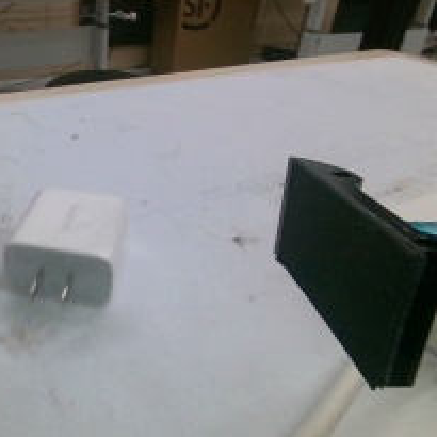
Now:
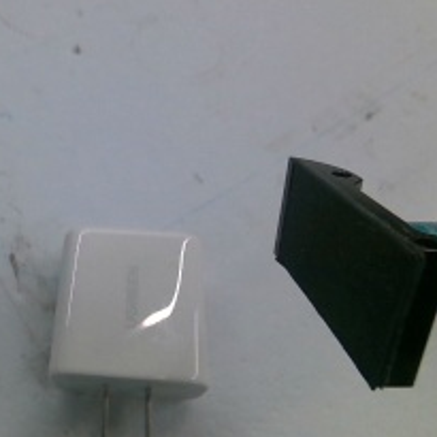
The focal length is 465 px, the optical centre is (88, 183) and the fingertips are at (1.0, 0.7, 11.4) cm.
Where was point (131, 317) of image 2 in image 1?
[66, 226]
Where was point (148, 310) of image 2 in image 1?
[78, 224]
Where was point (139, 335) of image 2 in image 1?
[68, 234]
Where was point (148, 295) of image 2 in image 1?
[81, 218]
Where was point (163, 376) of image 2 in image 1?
[79, 252]
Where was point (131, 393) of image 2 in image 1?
[58, 286]
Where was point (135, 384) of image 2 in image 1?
[61, 271]
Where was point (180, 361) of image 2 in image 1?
[93, 247]
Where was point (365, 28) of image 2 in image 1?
[289, 145]
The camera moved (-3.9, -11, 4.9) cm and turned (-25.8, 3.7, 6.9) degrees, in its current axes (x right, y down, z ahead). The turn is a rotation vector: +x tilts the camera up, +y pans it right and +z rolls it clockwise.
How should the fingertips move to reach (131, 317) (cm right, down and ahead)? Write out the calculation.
Same point in image 1: (66, 226)
Lens distortion: small
With the camera's turn undone = (66, 226) rotated by (25.8, -3.7, -6.9) degrees = (25, 14)
Disparity in y = 14 - 317 = -303 px
Pixels from centre = 14 - 183 = -169 px
Depth = (focal length × move down - pixels from centre × move ahead) / disparity = (465 × (-11) - (-169) × 4.9) / (-303) = (-5115 - (-828.1)) / (-303) = -4286.9 / (-303) = 14.1 cm
Right of the camera = (x - centre x) × depth / focal length = (131 - 88) × 14.1 / 465 = 1.3 cm
Down from the camera = (y - centre y) × depth / focal length = (317 - 183) × 14.1 / 465 = 4.1 cm
Offset = (right, down, depth) - fingertips = (1.3, 4.1, 14.1) - (1.0, 0.7, 11.4) = (0.3, 3.4, 2.7) cm
If I closed now, would that point be between the fingertips? no
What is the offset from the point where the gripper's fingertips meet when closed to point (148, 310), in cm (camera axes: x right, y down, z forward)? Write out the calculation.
Same point in image 1: (78, 224)
Lens distortion: small
With the camera's turn undone = (78, 224) rotated by (25.8, -3.7, -6.9) degrees = (38, 10)
Disparity in y = 10 - 310 = -300 px
Pixels from centre = 10 - 183 = -173 px
Depth = (focal length × move down - pixels from centre × move ahead) / disparity = (465 × (-11) - (-173) × 4.9) / (-300) = (-5115 - (-847.7)) / (-300) = -4267.3 / (-300) = 14.2 cm
Right of the camera = (x - centre x) × depth / focal length = (148 - 88) × 14.2 / 465 = 1.8 cm
Down from the camera = (y - centre y) × depth / focal length = (310 - 183) × 14.2 / 465 = 3.9 cm
Offset = (right, down, depth) - fingertips = (1.8, 3.9, 14.2) - (1.0, 0.7, 11.4) = (0.8, 3.2, 2.8) cm
If I closed now, would that point be between the fingertips? no
